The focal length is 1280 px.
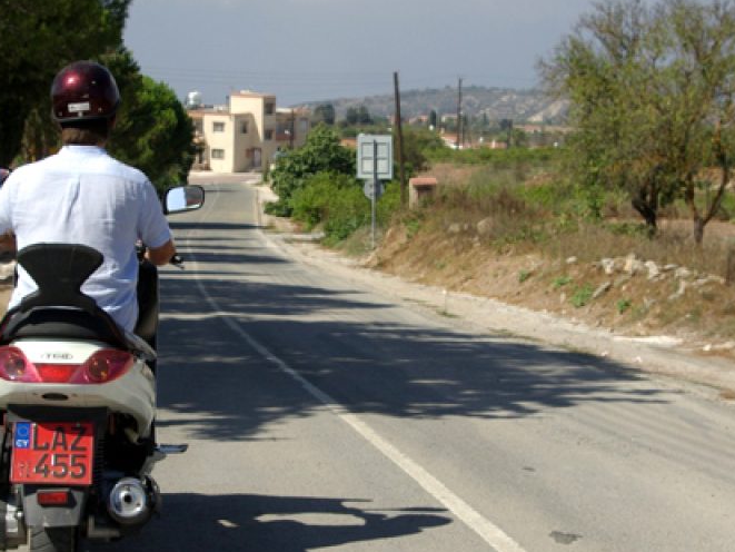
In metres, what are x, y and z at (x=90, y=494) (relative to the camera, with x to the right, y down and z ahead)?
(-1.10, 0.87, 5.07)

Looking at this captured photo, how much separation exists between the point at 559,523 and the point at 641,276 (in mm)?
15404

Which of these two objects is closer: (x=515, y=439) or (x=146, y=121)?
(x=515, y=439)

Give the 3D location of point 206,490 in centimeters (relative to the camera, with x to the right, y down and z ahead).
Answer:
(-95, 126, 751)

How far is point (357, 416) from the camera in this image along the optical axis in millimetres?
10265

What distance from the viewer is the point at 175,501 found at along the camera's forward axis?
23.8 ft

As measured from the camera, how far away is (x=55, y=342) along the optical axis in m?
5.00

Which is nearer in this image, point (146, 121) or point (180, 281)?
point (180, 281)

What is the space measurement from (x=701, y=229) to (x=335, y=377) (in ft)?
71.5

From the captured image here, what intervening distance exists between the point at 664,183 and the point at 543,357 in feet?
59.5

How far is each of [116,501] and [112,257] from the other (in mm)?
1024

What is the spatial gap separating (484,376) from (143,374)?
8326mm

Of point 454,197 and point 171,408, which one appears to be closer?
point 171,408

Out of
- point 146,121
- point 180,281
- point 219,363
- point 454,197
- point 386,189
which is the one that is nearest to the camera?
point 219,363

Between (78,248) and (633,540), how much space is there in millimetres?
3354

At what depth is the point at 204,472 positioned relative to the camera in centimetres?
802

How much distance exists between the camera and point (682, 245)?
74.8 feet

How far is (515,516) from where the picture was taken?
23.3 ft

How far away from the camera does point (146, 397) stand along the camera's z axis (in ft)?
17.4

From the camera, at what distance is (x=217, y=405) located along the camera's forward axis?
10.7 m

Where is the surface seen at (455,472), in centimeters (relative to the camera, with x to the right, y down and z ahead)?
(56, 126, 824)

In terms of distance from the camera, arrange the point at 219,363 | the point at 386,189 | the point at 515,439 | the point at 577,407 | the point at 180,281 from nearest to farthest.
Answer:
the point at 515,439, the point at 577,407, the point at 219,363, the point at 180,281, the point at 386,189

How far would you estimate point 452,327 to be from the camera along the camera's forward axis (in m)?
19.6
